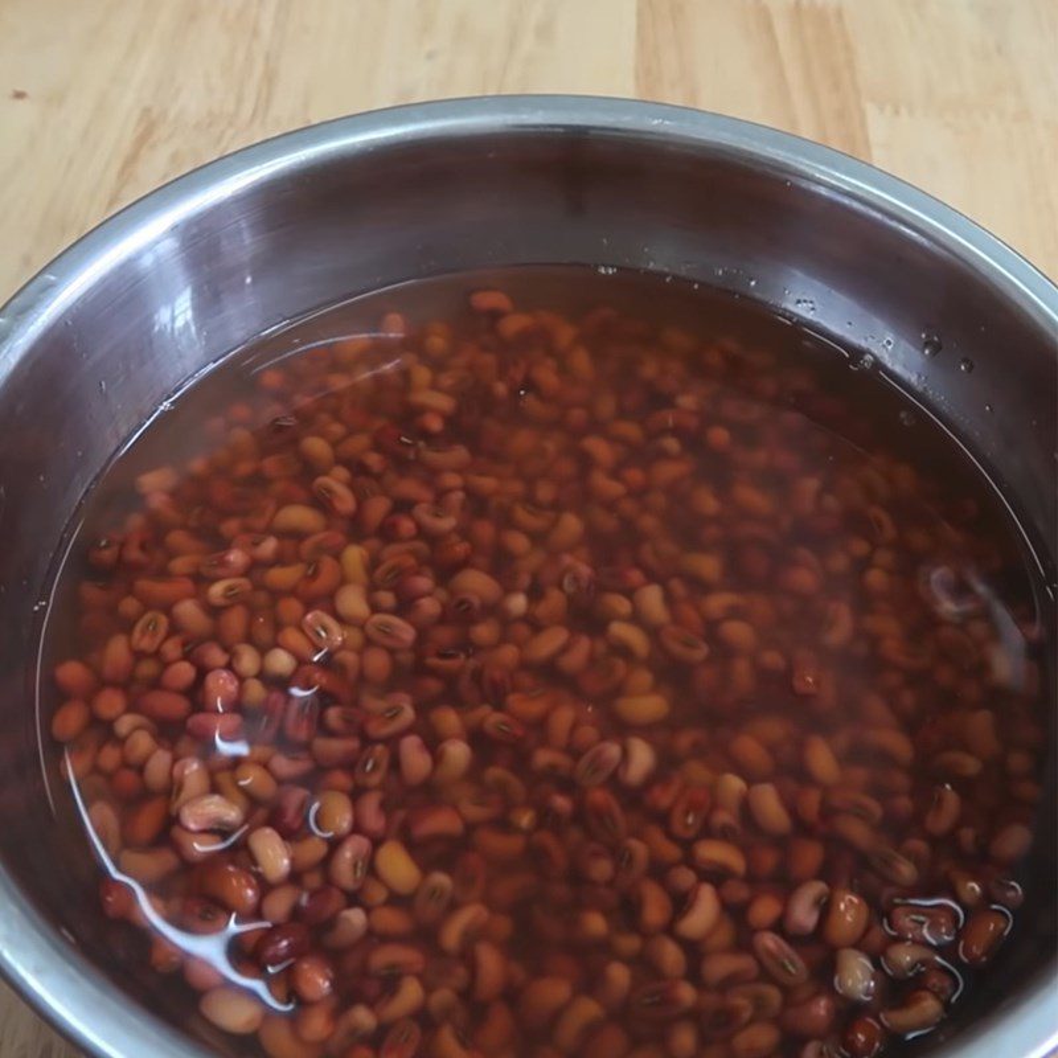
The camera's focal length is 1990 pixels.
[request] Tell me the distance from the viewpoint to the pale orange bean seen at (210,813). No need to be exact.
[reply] ~13 inches
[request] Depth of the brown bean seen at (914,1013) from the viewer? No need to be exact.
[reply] ~12 inches
